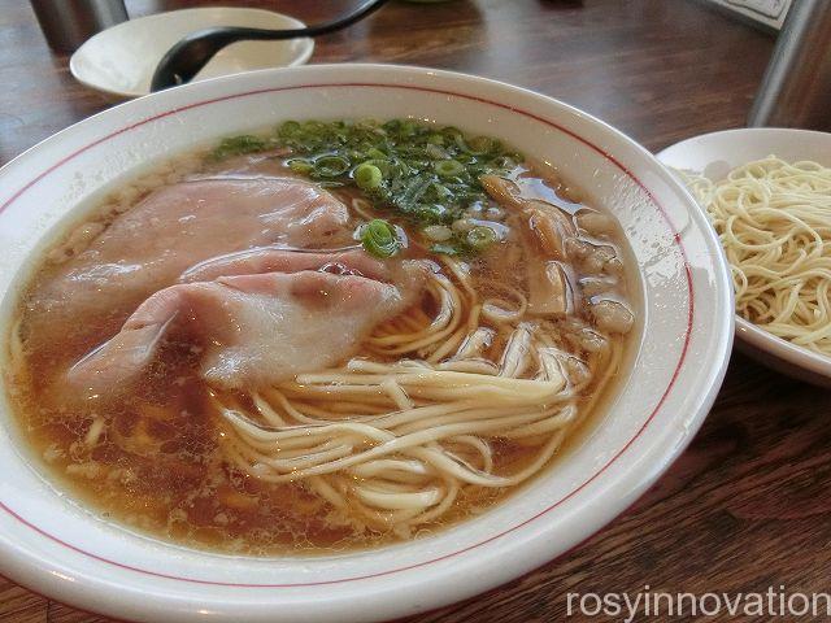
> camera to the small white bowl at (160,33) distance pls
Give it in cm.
43.6
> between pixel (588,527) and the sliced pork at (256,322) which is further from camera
sliced pork at (256,322)
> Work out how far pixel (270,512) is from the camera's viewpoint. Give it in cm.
23.0
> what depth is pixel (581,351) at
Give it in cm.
26.1
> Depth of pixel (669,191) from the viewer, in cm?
25.5
